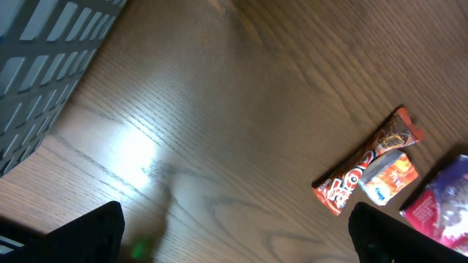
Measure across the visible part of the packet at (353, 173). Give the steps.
True size: about 16.7 cm
Opposite edges: (322, 201), (411, 123)
Size in pixels = sqrt((411 - 322)^2 + (201 - 123)^2) = 118 px
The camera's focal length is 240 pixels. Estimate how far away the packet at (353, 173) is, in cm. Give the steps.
Depth = focal length * true size / size in pixels = 240 * 16.7 / 118 = 34.0 cm
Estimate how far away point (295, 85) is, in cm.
31.3
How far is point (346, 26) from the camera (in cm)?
29.8
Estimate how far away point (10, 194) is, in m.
0.307
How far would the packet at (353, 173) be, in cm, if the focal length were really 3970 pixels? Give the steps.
Depth = focal length * true size / size in pixels = 3970 * 16.7 / 118 = 561.9 cm
